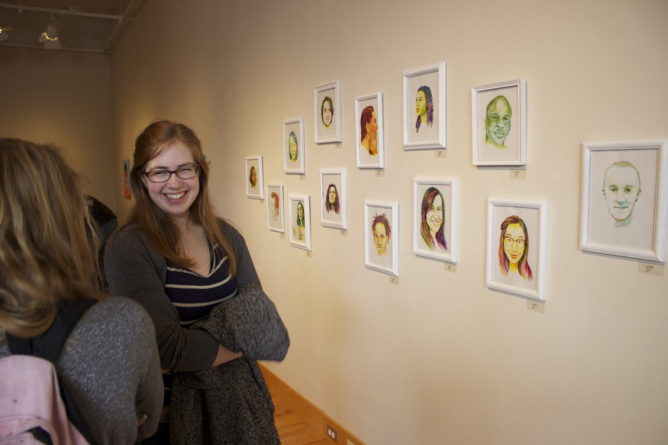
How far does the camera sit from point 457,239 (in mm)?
2607

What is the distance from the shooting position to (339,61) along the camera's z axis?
3424 millimetres

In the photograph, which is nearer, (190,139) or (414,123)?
(190,139)

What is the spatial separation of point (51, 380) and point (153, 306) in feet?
2.19

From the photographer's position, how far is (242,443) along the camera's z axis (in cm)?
187

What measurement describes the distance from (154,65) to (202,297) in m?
6.72

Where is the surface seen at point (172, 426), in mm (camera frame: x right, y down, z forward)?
(-528, 667, 1810)

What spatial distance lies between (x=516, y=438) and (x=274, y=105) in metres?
2.99

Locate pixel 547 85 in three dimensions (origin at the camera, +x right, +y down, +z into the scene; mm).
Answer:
(813, -520, 2107)

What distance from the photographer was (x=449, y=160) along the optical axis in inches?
103

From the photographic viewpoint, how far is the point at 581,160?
6.55 ft

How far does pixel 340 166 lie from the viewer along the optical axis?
3527 millimetres

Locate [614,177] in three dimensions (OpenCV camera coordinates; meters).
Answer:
(0.96, -0.15, 1.88)

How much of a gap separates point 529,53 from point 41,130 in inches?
417

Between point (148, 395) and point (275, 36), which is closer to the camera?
point (148, 395)

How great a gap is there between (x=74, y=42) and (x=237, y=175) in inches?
297

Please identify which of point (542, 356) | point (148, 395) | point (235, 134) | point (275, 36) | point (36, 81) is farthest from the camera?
point (36, 81)

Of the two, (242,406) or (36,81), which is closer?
(242,406)

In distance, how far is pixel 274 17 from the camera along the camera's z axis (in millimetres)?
4211

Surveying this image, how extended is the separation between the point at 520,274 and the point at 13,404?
6.13 feet

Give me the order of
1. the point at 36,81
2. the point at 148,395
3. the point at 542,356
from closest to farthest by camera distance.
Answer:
the point at 148,395, the point at 542,356, the point at 36,81

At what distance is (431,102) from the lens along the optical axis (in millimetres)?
2668

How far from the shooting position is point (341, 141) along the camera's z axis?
11.4 feet
